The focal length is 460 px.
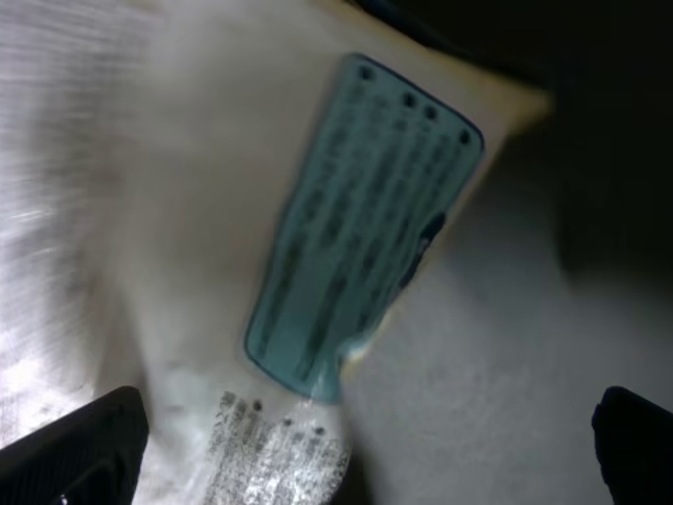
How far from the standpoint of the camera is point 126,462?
0.300ft

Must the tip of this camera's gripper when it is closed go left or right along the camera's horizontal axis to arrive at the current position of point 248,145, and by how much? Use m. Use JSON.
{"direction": "left", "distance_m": 0.031}

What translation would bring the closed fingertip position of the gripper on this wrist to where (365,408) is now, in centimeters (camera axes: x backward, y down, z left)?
(-5.4, 1.7, -0.4)

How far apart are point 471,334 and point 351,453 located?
0.060m

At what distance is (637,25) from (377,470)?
150 millimetres

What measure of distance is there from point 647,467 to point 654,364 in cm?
6.3

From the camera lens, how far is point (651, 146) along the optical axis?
0.358 ft

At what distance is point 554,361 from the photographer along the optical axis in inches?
5.11

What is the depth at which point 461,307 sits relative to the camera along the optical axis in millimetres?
133

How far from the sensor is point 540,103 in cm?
11.3

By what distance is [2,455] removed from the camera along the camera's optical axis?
0.227 ft

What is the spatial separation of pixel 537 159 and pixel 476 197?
19 mm

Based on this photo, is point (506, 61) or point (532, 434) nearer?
point (506, 61)

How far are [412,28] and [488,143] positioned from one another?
36mm

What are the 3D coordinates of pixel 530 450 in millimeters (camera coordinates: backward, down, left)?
(-139, 63, -61)

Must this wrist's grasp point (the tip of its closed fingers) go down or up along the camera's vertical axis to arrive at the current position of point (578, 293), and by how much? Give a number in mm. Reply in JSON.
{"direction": "up", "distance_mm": 22}

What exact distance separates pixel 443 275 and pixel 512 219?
0.082ft

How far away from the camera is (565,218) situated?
119 millimetres

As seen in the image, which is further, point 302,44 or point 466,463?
point 466,463

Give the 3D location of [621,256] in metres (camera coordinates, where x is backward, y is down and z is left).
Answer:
(-0.117, 0.001, -0.077)

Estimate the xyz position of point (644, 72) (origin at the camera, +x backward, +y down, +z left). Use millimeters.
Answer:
(-105, -44, -75)

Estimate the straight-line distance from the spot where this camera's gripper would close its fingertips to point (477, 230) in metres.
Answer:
0.061

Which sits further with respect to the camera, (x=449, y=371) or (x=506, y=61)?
(x=449, y=371)

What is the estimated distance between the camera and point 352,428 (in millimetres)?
152

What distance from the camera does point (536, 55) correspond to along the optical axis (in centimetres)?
11.1
